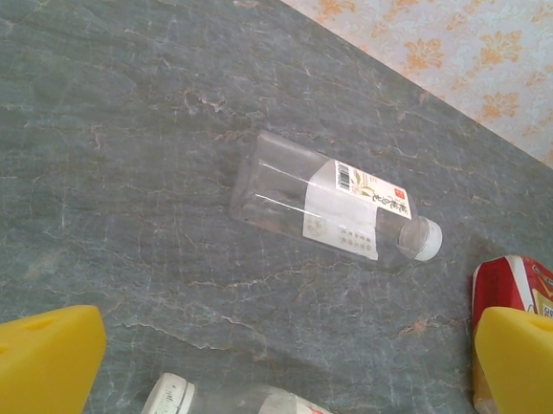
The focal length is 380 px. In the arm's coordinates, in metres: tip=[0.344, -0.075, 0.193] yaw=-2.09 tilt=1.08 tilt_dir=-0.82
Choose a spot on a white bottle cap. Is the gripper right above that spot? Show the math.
White bottle cap: pixel (433, 241)
Where the gripper would land: (162, 372)
Offset right in the image ≈ 0.219 m
Offset up in the image ≈ 0.114 m
Image right, in the arm's axes = (cos(yaw), sin(yaw)) = (cos(-2.09), sin(-2.09)) = (-0.496, -0.868)
Image up, in the arm's axes = (-sin(yaw), cos(yaw)) = (0.868, -0.496)
Move = offset right × image right + offset up × image up = 0.219 × (-0.496, -0.868) + 0.114 × (0.868, -0.496) = (-0.010, -0.247) m
New position = tip + move = (0.344, -0.075) + (-0.010, -0.247) = (0.334, -0.322) m
Distance to move = √((-0.010)² + (-0.247)²) = 0.247 m
Lined up (within 0.02 m)? 0.247 ≥ 0.02, so no
